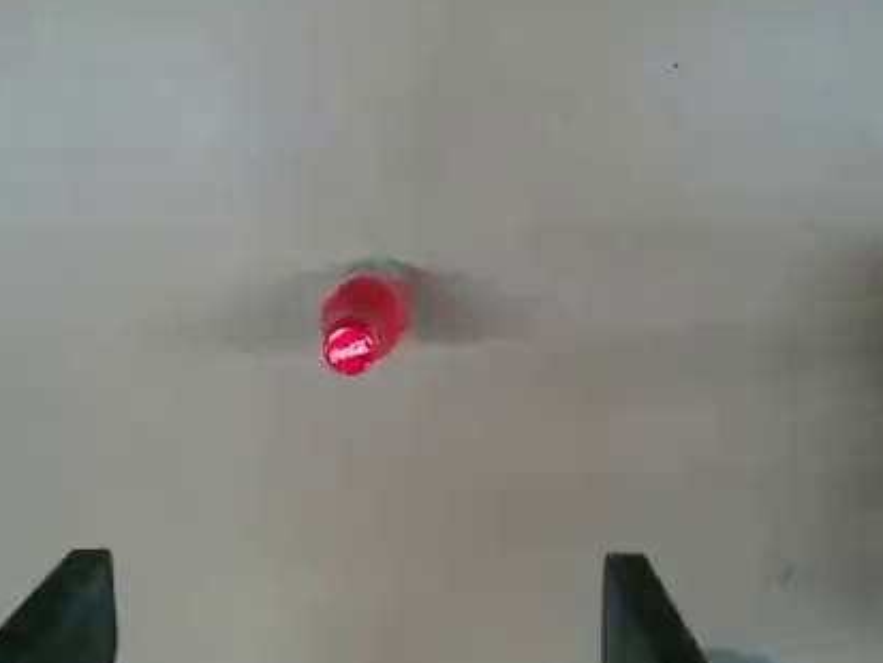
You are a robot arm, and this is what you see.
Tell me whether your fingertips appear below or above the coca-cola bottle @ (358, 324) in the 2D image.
Below.
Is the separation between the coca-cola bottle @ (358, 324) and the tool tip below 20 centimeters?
Nope.
